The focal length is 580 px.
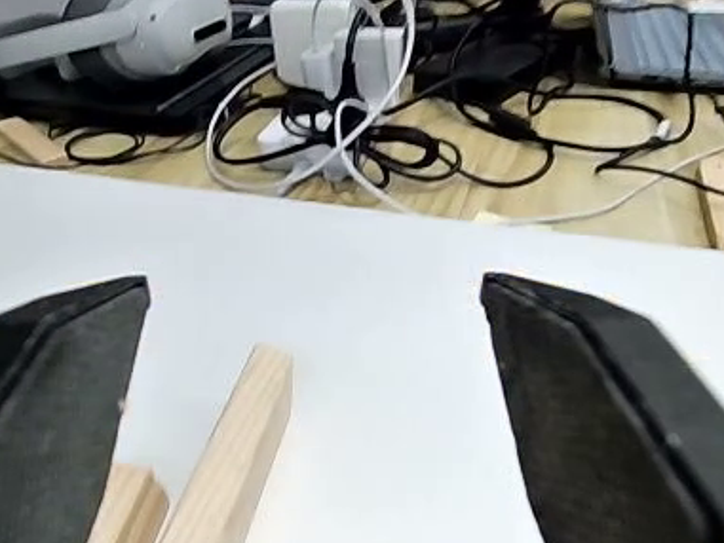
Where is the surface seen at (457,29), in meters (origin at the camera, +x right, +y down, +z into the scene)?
(0.111, -0.286, 0.682)

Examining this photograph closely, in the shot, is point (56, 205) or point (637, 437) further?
point (56, 205)

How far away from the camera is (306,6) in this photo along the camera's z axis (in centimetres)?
50.6

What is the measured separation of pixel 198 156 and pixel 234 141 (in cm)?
3.6

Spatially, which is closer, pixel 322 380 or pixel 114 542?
pixel 114 542

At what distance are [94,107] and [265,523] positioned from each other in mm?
462

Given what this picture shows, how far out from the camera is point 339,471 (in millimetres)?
237

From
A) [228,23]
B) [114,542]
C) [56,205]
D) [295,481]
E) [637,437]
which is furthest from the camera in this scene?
[228,23]

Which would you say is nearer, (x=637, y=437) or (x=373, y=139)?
(x=637, y=437)

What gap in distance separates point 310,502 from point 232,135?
0.37 metres

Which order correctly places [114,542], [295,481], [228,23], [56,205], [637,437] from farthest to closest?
[228,23], [56,205], [295,481], [114,542], [637,437]

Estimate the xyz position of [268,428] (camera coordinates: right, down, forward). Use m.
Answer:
(-0.038, 0.063, 0.233)

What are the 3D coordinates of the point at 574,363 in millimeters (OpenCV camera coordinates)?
(25, 11, 72)

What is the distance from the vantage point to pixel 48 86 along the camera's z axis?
575 mm

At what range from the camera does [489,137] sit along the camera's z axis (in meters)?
0.51

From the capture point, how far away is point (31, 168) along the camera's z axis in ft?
1.51

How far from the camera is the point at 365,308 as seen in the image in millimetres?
316

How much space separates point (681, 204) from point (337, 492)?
31.9 cm

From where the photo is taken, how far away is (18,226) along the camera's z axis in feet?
1.27

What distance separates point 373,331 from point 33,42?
46.8cm

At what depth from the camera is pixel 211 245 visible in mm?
365

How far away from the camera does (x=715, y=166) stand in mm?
434

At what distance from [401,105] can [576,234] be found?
0.23 m
